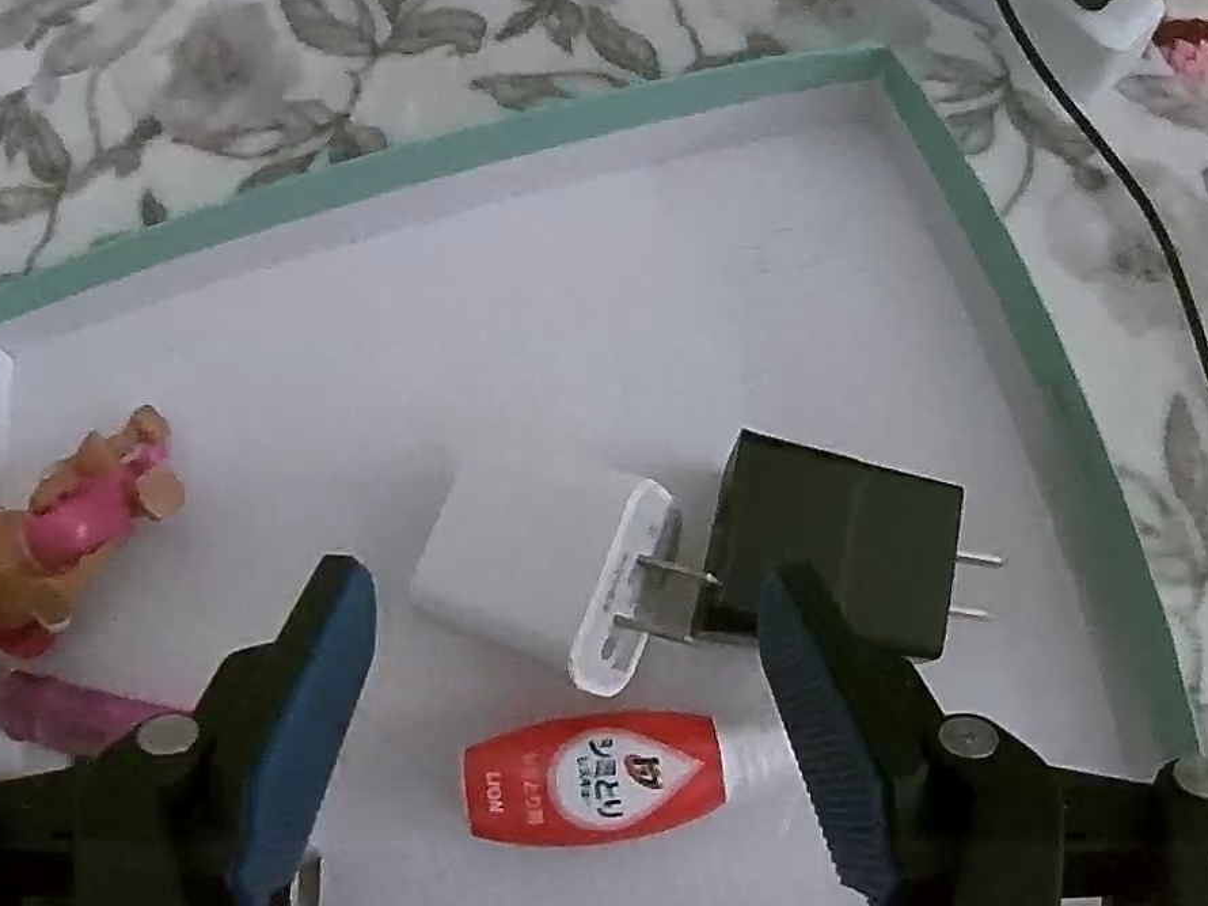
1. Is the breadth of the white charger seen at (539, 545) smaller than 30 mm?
No.
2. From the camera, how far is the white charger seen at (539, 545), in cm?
Somewhere near 16.3 cm.
